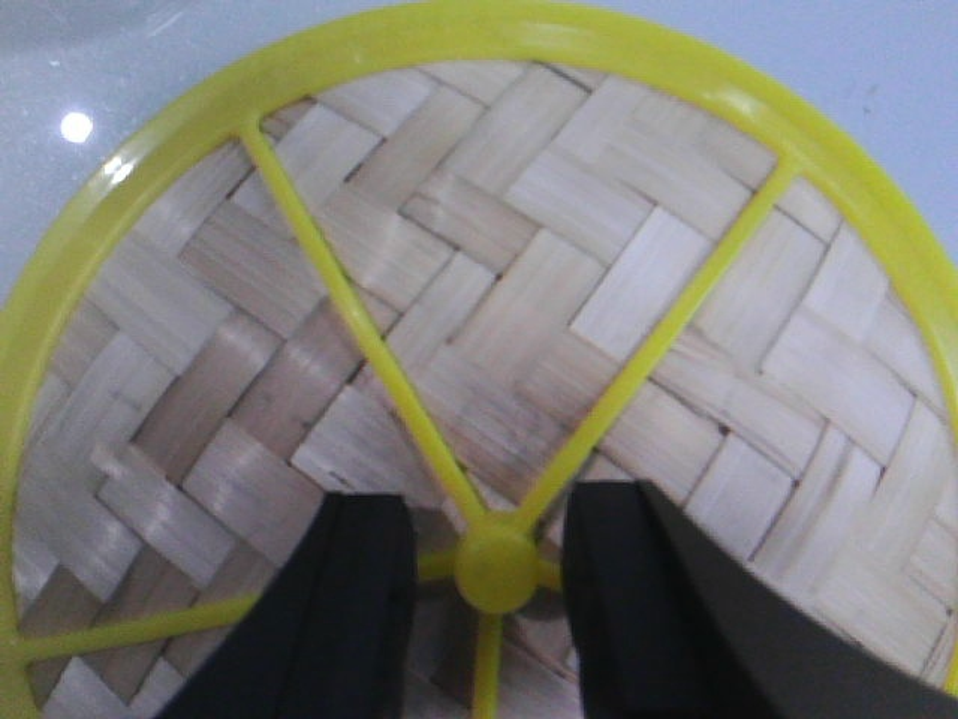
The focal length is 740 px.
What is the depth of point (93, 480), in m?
0.142
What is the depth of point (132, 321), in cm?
14.5
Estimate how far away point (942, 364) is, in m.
0.152
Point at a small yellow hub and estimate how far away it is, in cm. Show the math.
Position in the image: (497, 560)
Endpoints: (495, 513), (495, 613)
Size in pixels = 613 − 513 = 100 px
Physical size ≈ 1.6 cm
Depth = focal length × physical size ÷ size in pixels = 740 × 1.6 ÷ 100 = 11.8 cm
